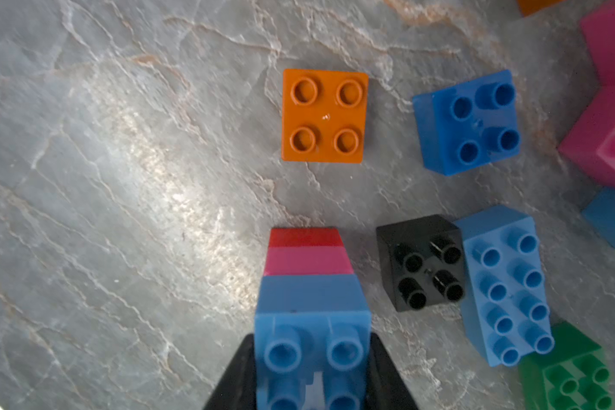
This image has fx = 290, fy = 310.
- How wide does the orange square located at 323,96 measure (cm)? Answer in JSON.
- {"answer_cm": 3.1}
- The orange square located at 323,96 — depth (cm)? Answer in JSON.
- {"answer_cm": 10.6}
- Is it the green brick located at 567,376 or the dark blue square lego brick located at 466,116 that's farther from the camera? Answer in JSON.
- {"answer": "green brick"}
